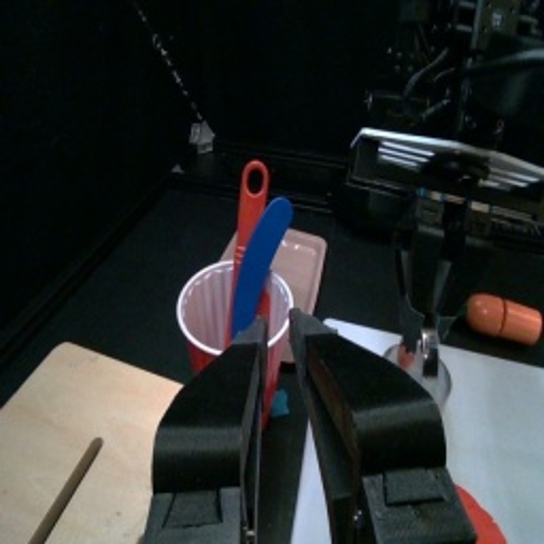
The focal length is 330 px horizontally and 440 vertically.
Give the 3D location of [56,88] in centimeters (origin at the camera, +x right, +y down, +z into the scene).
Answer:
(-27.5, -17.8, 41.4)

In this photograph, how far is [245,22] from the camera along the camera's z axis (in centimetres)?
66.6

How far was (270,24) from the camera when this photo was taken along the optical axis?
2.153 ft

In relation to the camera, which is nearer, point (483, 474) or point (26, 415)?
point (26, 415)

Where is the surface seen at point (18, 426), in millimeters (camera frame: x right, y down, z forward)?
(-159, 70, 204)

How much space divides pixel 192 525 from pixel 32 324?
17.23 inches

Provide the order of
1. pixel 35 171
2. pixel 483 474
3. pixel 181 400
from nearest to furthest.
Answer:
pixel 181 400
pixel 483 474
pixel 35 171

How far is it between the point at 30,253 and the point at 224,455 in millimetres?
452

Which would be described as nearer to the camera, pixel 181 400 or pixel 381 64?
pixel 181 400

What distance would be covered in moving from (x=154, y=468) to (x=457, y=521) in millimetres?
62

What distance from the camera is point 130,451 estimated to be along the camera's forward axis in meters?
0.196

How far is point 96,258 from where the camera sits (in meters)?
0.494

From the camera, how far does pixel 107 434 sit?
20.2 centimetres

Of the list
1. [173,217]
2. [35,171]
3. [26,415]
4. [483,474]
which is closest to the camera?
[26,415]

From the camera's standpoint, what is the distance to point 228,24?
67.5 centimetres

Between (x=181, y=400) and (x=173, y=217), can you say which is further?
(x=173, y=217)

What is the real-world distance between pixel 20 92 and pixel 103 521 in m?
0.380

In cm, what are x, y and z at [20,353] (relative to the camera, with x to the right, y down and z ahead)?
(-29.8, 6.8, 38.5)

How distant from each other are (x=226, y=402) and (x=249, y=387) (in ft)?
0.033

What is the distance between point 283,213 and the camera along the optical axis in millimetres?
297

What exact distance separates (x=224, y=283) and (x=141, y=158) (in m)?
0.369

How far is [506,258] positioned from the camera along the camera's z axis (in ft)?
1.701

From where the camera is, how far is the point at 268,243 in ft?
0.973
